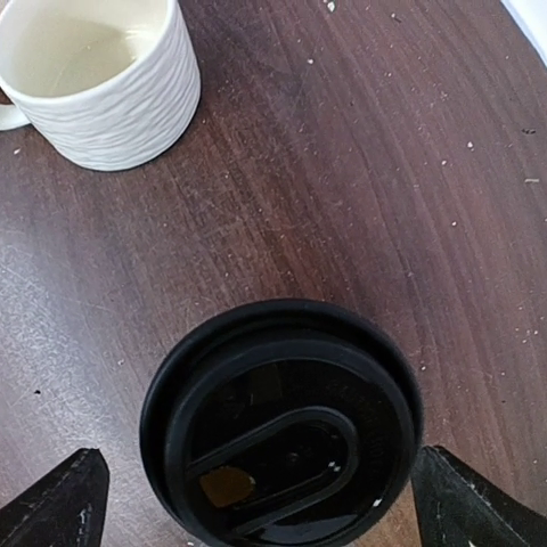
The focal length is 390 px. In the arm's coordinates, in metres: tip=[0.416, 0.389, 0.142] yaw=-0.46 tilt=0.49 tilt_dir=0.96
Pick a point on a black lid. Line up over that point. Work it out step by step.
Black lid: at (279, 427)
Spot straight below the gripper: (258, 468)
Gap right in the picture ≈ 0.006 m
Gap up in the picture ≈ 0.013 m
Picture right, in the arm's axes = (cos(yaw), sin(yaw)) = (cos(-0.46), sin(-0.46)) = (0.896, -0.444)
Picture up, in the arm's axes = (-sin(yaw), cos(yaw)) = (0.444, 0.896)
Move = gap right · picture right + gap up · picture up = 0.006 · (0.896, -0.444) + 0.013 · (0.444, 0.896) = (0.011, 0.009) m
New position = tip + move = (0.416, 0.389) + (0.011, 0.009) = (0.427, 0.398) m
Distance to move = √(0.011² + 0.009²) = 0.014 m
Lined up before the move (within 0.02 m)? 0.014 < 0.02, so yes
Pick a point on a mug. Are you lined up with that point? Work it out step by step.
Mug: at (132, 91)
Spot straight below the gripper: (258, 468)
Gap right in the picture ≈ -0.047 m
Gap up in the picture ≈ 0.134 m
Picture right, in the arm's axes = (cos(yaw), sin(yaw)) = (cos(-0.46), sin(-0.46)) = (0.896, -0.444)
Picture up, in the arm's axes = (-sin(yaw), cos(yaw)) = (0.444, 0.896)
Move = gap right · picture right + gap up · picture up = -0.047 · (0.896, -0.444) + 0.134 · (0.444, 0.896) = (0.017, 0.141) m
New position = tip + move = (0.416, 0.389) + (0.017, 0.141) = (0.433, 0.530) m
Distance to move = √(0.017² + 0.141²) = 0.142 m
Lined up (within 0.02 m)? 0.142 ≥ 0.02, so no
